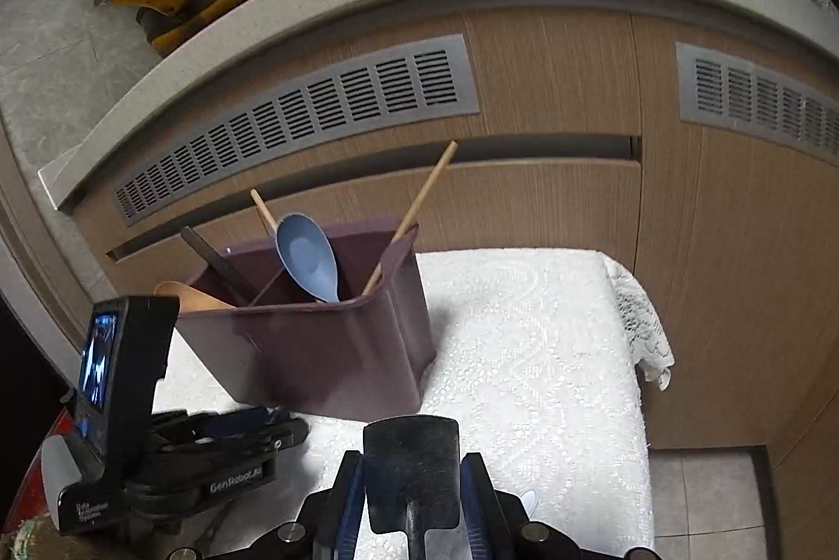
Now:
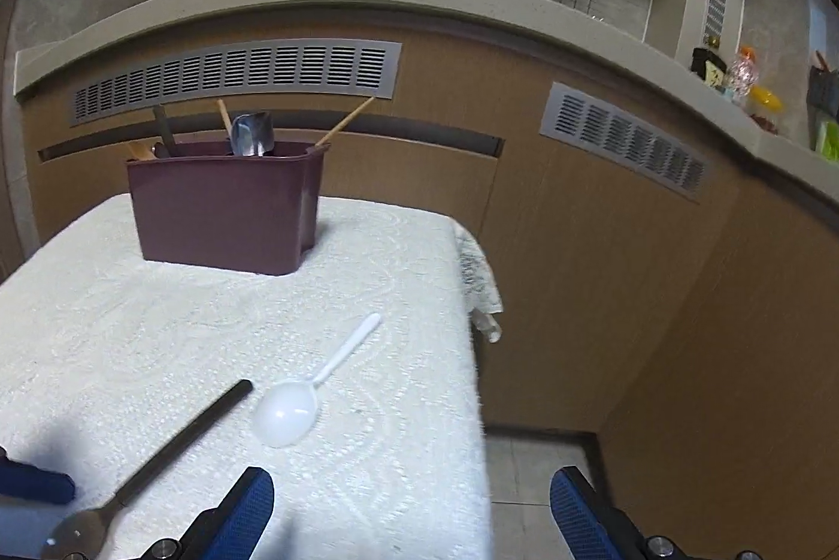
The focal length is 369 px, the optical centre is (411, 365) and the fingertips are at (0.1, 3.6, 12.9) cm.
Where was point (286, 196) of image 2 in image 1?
[368, 345]
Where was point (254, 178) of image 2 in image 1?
[323, 329]
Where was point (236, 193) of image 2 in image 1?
[311, 343]
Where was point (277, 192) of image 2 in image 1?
[356, 343]
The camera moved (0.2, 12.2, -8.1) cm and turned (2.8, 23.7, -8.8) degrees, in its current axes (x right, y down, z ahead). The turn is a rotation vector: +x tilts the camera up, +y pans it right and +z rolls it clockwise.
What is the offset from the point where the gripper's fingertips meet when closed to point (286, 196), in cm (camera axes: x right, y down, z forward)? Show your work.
Same point in image 1: (368, 345)
Lens distortion: too large to triangulate
Depth by eye ≈ 25.6 cm
Right of the camera ≈ -9.8 cm
Down from the camera ≈ -13.2 cm
Offset = (right, down, depth) − fingertips = (-9.8, -13.2, 25.6) − (0.1, 3.6, 12.9) = (-9.9, -16.8, 12.7) cm
If I closed now, would that point be between the fingertips? no
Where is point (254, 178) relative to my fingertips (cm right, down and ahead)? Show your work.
Same point in image 1: (323, 329)
Lens distortion: too large to triangulate
Depth by eye ≈ 24.0 cm
Right of the camera ≈ -12.2 cm
Down from the camera ≈ -14.4 cm
Offset = (right, down, depth) − fingertips = (-12.2, -14.4, 24.0) − (0.1, 3.6, 12.9) = (-12.3, -18.0, 11.1) cm
If I closed now, would that point be between the fingertips? no
